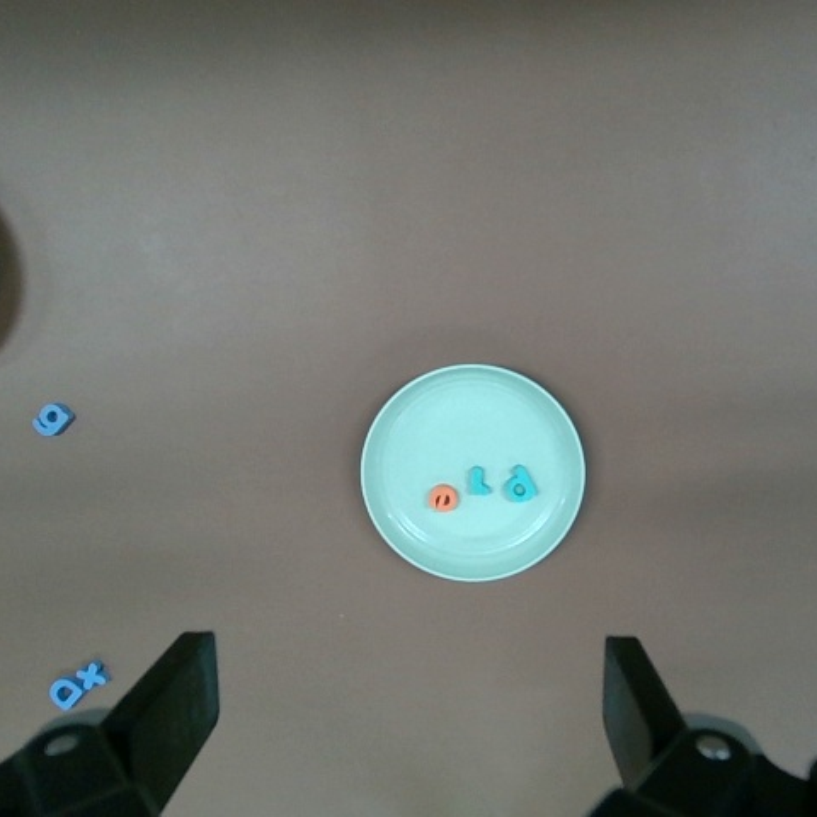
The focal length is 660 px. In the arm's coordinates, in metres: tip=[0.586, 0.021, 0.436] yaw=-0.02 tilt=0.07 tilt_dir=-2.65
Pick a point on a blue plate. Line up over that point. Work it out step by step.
Blue plate: pixel (474, 460)
Going straight down, the gripper lands at: (472, 405)
Gap right in the picture ≈ 0.001 m
Gap up in the picture ≈ -0.051 m
Picture right, in the arm's axes = (cos(yaw), sin(yaw)) = (cos(-0.02), sin(-0.02)) = (1.000, -0.020)
Picture up, in the arm's axes = (-sin(yaw), cos(yaw)) = (0.020, 1.000)
Move = gap right · picture right + gap up · picture up = 0.001 · (1.000, -0.020) + (-0.051) · (0.020, 1.000) = (0.000, -0.051) m
New position = tip + move = (0.586, 0.021) + (0.000, -0.051) = (0.586, -0.030) m
Distance to move = √(0.000² + (-0.051)²) = 0.051 m
Lined up before moving (within 0.02 m)? 0.051 ≥ 0.02, so no
